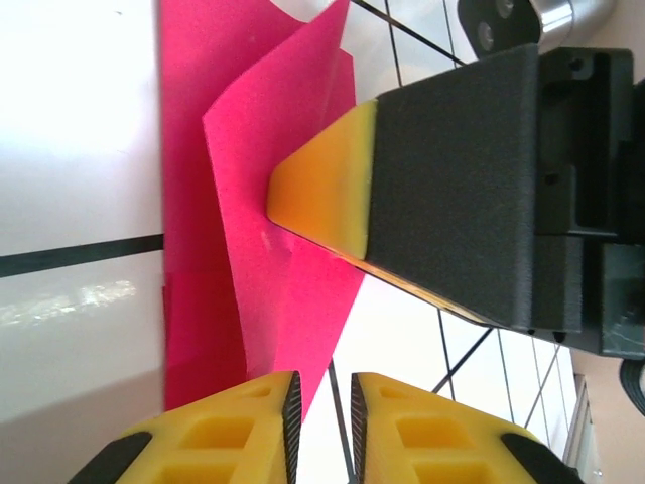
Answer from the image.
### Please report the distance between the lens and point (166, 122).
104 mm

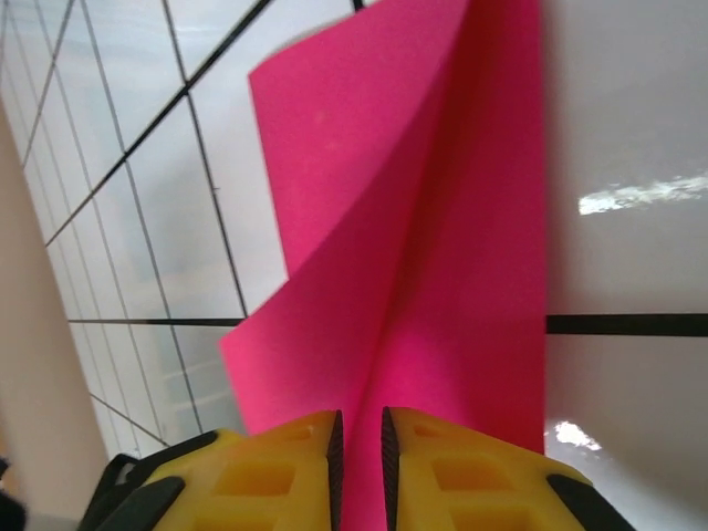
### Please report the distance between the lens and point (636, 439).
81 mm

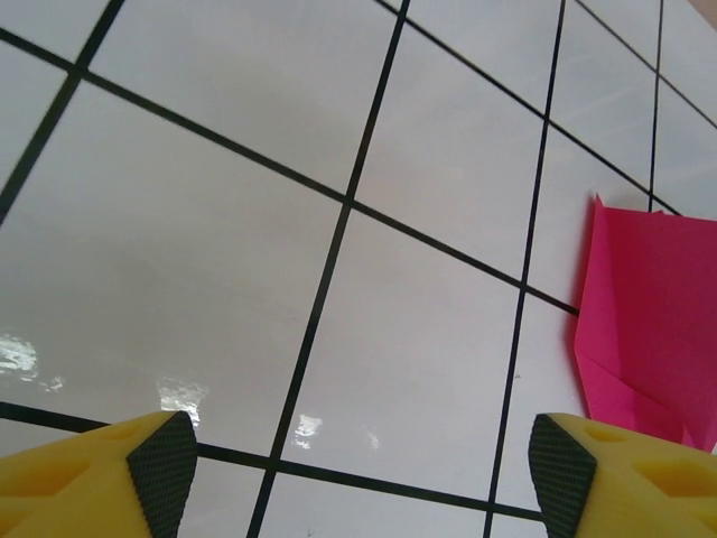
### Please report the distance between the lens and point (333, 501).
155 mm

